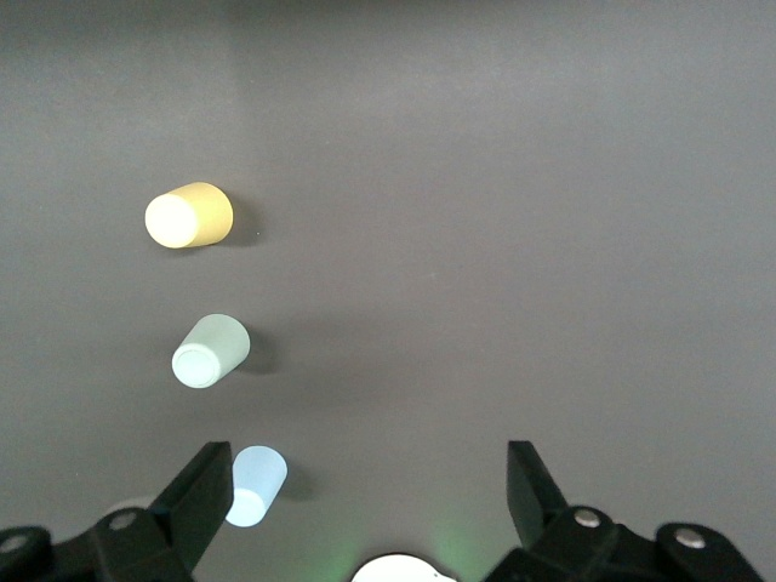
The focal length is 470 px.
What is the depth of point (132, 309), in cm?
60.5
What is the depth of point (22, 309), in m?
0.604
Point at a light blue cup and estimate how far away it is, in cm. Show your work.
Position in the image: (256, 486)
Endpoints: (253, 525), (263, 447)
Size in the image = sqrt((263 - 253)^2 + (525 - 447)^2) = 79 px
Physical size ≈ 10.3 cm
Depth = focal length * physical size / size in the image = 470 * 10.3 / 79 = 61.3 cm
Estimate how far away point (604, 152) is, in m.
0.555
